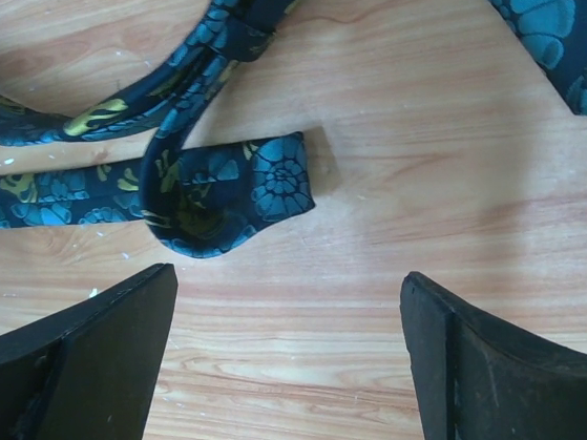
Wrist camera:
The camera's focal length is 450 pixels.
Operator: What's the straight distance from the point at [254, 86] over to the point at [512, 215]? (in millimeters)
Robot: It's about 127 mm.
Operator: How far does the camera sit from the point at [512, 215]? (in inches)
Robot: I'd say 7.2 in.
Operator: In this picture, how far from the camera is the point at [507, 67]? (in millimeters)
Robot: 169 mm, roughly.
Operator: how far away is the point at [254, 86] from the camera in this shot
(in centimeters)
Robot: That's 21.0 cm.
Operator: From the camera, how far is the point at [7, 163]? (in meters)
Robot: It's about 0.289 m away.
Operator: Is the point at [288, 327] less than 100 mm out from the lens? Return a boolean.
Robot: false
